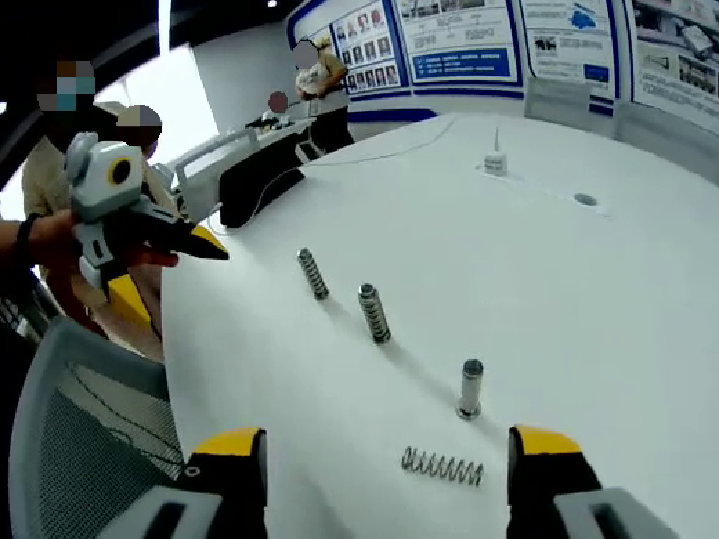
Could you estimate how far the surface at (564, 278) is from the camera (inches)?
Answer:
approximately 9.5 inches
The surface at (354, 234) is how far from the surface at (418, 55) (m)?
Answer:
approximately 2.720 meters
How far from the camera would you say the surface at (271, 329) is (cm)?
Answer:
approximately 29.3 centimeters
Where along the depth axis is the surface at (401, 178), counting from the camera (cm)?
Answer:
approximately 52.7 centimeters
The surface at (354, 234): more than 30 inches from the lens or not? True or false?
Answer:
false
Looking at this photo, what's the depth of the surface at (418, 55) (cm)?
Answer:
approximately 217.9 centimeters
